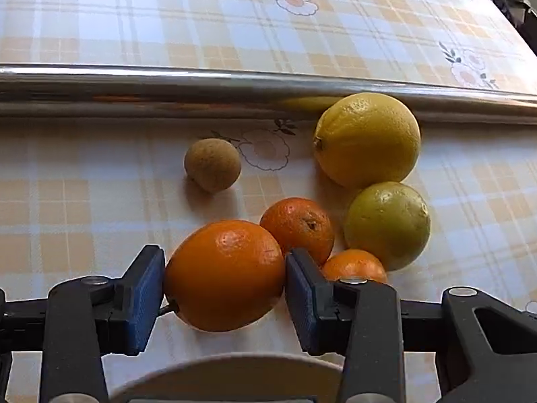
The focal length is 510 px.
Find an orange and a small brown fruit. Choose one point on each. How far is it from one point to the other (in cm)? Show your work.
Orange: pixel (225, 275), depth: about 13.2 cm
Small brown fruit: pixel (213, 164), depth: about 25.1 cm
Gap across the image: about 2.5 cm
Depth gap = 25.1 - 13.2 = 11.9 cm
Straight-line distance = sqrt(gap across the image^2 + depth gap^2) = sqrt(2.5^2 + 11.9^2) = 12.2 cm
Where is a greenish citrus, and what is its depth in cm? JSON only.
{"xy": [388, 224], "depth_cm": 23.9}
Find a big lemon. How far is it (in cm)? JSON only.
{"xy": [368, 140], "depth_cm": 26.1}
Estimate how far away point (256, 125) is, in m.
0.303
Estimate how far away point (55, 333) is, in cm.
7.9
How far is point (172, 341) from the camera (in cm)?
21.0
